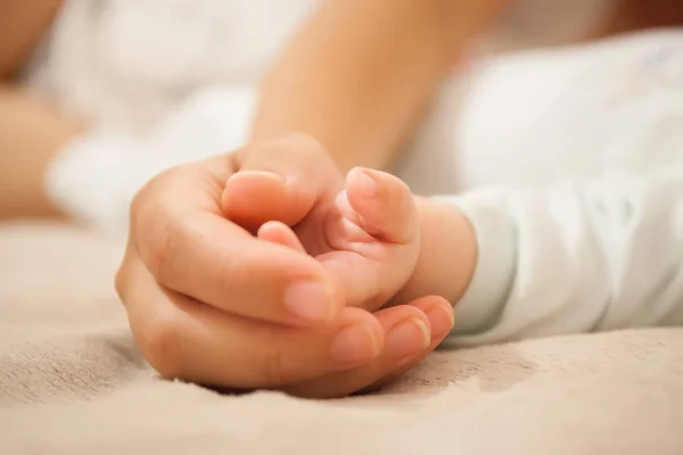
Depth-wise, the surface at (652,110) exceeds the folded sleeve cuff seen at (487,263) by 11 cm.
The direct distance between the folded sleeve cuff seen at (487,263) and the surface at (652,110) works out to 16 cm.
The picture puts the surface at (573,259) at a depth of 36 cm.
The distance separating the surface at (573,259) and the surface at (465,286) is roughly 4 cm.
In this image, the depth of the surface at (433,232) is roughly 36 cm.
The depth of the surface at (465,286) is 36 cm.
